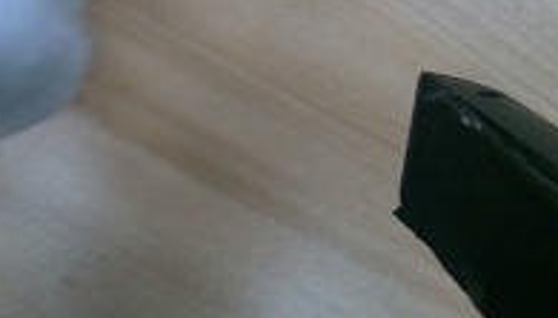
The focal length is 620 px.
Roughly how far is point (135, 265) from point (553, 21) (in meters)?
0.111

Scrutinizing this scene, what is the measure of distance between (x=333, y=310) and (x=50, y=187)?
7.4 centimetres

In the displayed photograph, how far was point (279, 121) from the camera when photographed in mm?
148

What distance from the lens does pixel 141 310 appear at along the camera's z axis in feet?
0.501

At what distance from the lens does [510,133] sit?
8.4cm

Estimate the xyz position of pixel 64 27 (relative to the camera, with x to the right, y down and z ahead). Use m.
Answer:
(-0.031, -0.019, 0.084)

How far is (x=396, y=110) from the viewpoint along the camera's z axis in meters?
0.152

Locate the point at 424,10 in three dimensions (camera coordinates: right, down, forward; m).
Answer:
(0.032, -0.034, 0.148)

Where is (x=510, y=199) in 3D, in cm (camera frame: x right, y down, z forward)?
(2.7, 0.4, 8.3)

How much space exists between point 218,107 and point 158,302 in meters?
0.050

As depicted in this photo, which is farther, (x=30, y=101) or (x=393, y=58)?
(x=393, y=58)

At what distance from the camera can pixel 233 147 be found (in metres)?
0.148

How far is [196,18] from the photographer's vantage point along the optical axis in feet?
0.460

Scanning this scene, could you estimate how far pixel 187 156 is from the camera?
14.7 centimetres

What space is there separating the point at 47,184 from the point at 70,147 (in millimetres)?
11

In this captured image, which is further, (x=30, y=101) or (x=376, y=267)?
(x=376, y=267)

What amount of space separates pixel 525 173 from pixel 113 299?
0.104m

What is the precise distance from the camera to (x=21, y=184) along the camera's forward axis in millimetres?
142

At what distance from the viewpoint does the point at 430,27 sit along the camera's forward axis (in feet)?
0.490

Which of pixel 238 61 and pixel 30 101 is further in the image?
pixel 238 61

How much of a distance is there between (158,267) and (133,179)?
0.023 metres
